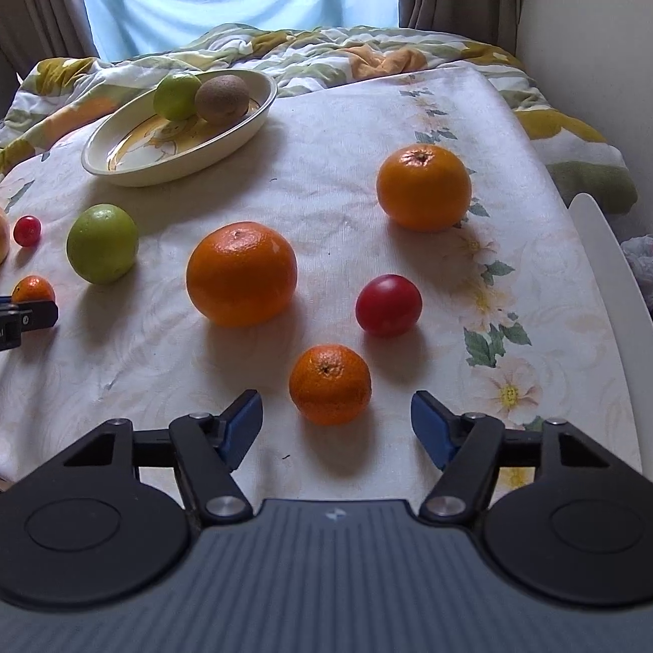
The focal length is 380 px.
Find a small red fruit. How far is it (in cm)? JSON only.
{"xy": [389, 302], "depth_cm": 17.1}
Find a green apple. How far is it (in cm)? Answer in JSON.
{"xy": [104, 236], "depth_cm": 19.2}
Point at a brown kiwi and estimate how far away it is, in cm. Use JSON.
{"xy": [221, 98], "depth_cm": 28.1}
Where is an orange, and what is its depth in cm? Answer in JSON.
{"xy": [422, 182], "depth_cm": 19.1}
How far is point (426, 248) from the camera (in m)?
0.215
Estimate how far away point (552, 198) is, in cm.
21.9
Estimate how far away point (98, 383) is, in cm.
17.9
